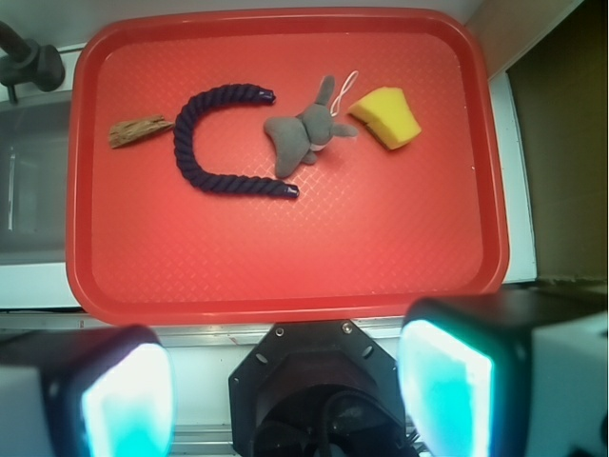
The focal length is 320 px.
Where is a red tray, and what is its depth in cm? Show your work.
Location: (284, 277)
Opposite edges: (68, 172), (497, 159)
Size in pixels = sqrt((497 - 68)^2 + (172 - 159)^2) = 429 px
True size ≈ 40.7 cm
Depth = focal length * true size / size in pixels = 320 * 40.7 / 429 = 30.4 cm
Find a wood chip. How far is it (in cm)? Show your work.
Location: (139, 131)
Opposite edges: (108, 138), (165, 119)
Size in pixels = sqrt((165 - 108)^2 + (138 - 119)^2) = 60 px
True size ≈ 5.8 cm
Depth = focal length * true size / size in pixels = 320 * 5.8 / 60 = 30.9 cm
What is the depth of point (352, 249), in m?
0.291
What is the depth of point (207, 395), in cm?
28.3
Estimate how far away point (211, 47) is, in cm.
30.6
